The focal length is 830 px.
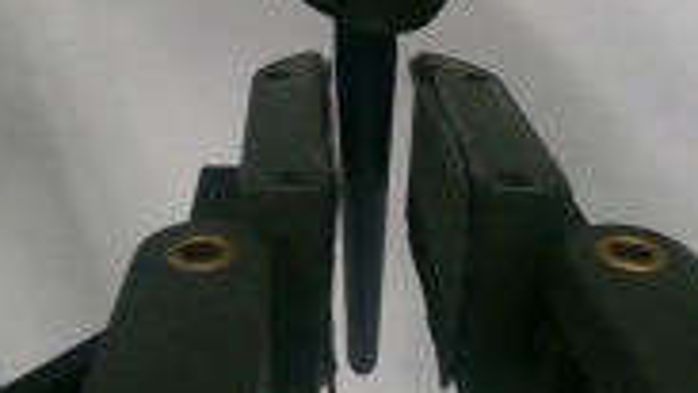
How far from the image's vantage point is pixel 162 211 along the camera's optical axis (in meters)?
0.189

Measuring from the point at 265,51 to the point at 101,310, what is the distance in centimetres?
7.5

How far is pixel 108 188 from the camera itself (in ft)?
0.637

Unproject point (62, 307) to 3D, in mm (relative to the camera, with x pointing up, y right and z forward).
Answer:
(-24, -63, 181)

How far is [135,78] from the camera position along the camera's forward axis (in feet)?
0.687

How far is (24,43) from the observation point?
0.722 ft

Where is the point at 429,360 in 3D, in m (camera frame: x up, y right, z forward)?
(-0.031, 0.015, 0.166)

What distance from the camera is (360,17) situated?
7.6cm

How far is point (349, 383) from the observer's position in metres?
0.166

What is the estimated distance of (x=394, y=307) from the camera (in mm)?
172

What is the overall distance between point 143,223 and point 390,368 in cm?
6.5

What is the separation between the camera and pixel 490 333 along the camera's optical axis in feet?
0.267

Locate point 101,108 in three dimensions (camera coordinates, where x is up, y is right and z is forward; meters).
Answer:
(0.022, -0.063, 0.206)

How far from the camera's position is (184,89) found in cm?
20.5
